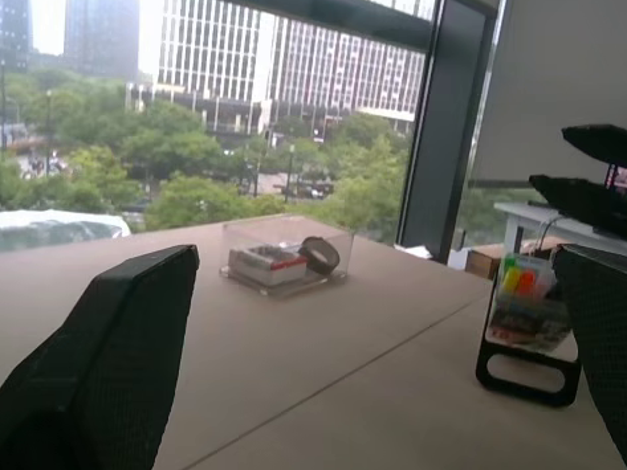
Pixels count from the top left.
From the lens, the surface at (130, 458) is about 7 centimeters away.
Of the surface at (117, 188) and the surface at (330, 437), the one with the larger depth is the surface at (117, 188).
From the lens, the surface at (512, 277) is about 42 centimeters away.
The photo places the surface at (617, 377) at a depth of 8 centimeters.
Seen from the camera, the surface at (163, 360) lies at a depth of 8 centimeters.
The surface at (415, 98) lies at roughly 140 centimeters from the camera.
